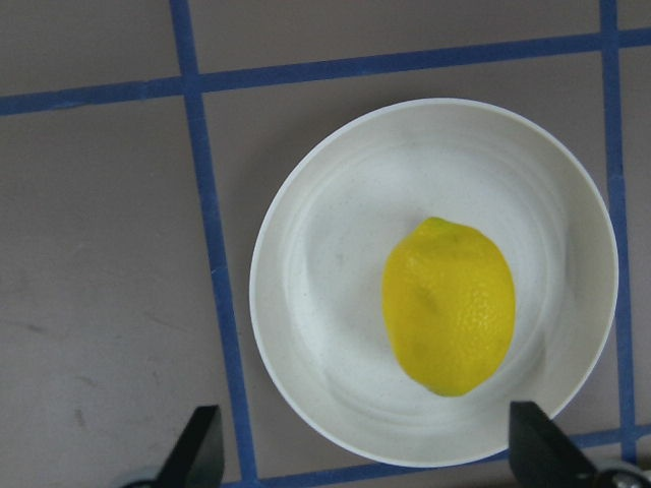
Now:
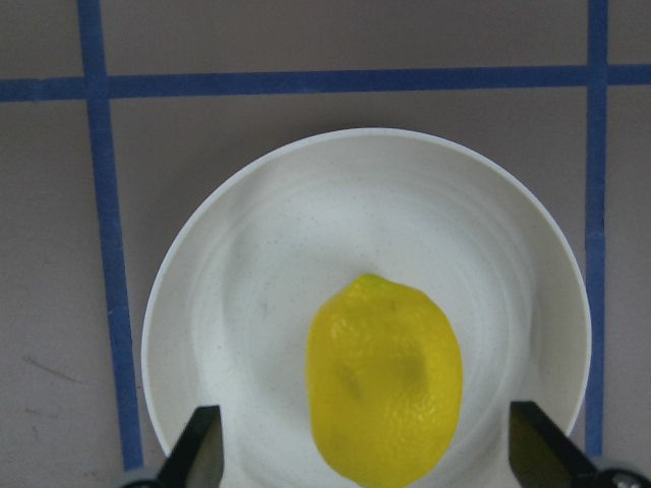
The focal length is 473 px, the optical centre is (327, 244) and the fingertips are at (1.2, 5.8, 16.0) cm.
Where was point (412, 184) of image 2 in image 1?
[458, 145]
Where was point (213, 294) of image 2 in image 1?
[298, 250]
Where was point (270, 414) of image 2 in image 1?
[349, 348]
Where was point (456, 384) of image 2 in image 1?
[511, 298]
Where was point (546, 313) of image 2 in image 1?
[578, 246]
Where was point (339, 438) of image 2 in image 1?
[420, 347]
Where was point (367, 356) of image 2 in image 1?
[439, 278]
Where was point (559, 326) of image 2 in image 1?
[590, 256]
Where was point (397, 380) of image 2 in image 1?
[465, 295]
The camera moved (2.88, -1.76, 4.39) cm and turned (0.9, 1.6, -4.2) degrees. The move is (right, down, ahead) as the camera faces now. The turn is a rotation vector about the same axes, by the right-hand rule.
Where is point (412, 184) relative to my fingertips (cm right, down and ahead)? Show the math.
Match in image 1: (458, 145)
Lens distortion: small
Without the rotation = (458, 145) rotated by (-0.9, -1.6, 4.2) degrees = (450, 163)
Parallax in x = 450 - 412 = 38 px
Pixels from centre = 450 - 327 = 123 px
Depth = (focal length * move right - pixels from centre * move ahead) / parallax = (473 * 2.88 - 123 * 4.39) / 38 = (1362.24 - 539.97) / 38 = 822.27 / 38 = 21.6 cm
Right of the camera = (x - centre x) * depth / focal length = (412 - 327) * 21.6 / 473 = 3.9 cm
Down from the camera = (y - centre y) * depth / focal length = (184 - 244) * 21.6 / 473 = -2.7 cm
From the fingertips = (right, down, depth) - fingertips = (3.9, -2.7, 21.6) - (1.2, 5.8, 16.0) = (2.7, -8.5, 5.6) cm
Between the fingers? no
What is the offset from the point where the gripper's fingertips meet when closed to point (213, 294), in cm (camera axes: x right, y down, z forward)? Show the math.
Match in image 1: (298, 250)
Lens distortion: small
Without the rotation = (298, 250) rotated by (-0.9, -1.6, 4.2) degrees = (284, 255)
Parallax in x = 284 - 213 = 71 px
Pixels from centre = 284 - 327 = -43 px
Depth = (focal length * move right - pixels from centre * move ahead) / parallax = (473 * 2.88 - (-43) * 4.39) / 71 = (1362.24 - (-188.77)) / 71 = 1551.01 / 71 = 21.8 cm
Right of the camera = (x - centre x) * depth / focal length = (213 - 327) * 21.8 / 473 = -5.3 cm
Down from the camera = (y - centre y) * depth / focal length = (294 - 244) * 21.8 / 473 = 2.3 cm
From the fingertips = (right, down, depth) - fingertips = (-5.3, 2.3, 21.8) - (1.2, 5.8, 16.0) = (-6.5, -3.5, 5.8) cm
Between the fingers? no
